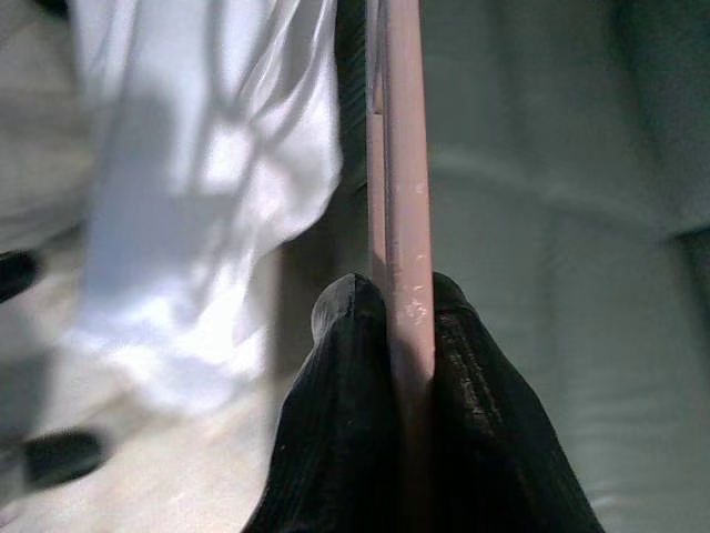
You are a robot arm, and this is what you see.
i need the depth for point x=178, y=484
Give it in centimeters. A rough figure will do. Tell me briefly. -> Along the camera's viewing axis, point x=178, y=484 is 66 cm out.
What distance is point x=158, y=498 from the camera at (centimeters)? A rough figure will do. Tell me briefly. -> The estimated depth of point x=158, y=498 from the camera is 65 cm.
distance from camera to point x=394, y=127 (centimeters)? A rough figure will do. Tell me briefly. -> In camera coordinates, point x=394, y=127 has a depth of 7 cm.
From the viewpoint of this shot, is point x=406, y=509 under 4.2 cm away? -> Nope.
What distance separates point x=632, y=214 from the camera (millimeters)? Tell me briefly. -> Seen from the camera, point x=632, y=214 lies at a depth of 769 mm.
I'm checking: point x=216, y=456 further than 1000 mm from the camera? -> Nope.
